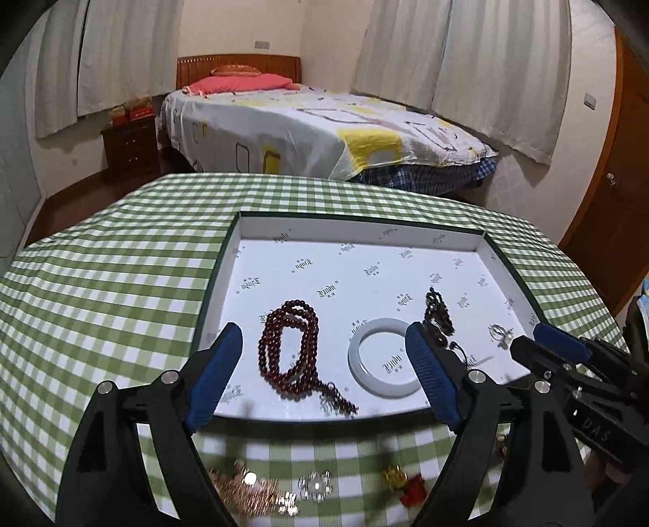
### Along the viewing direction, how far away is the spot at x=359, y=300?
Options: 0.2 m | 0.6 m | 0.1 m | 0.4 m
0.2 m

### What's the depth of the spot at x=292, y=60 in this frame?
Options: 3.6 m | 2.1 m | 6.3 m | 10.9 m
2.1 m

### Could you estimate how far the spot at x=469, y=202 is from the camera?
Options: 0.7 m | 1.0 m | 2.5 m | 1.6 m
1.6 m

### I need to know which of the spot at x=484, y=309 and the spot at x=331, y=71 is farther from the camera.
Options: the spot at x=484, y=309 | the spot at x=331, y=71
the spot at x=331, y=71

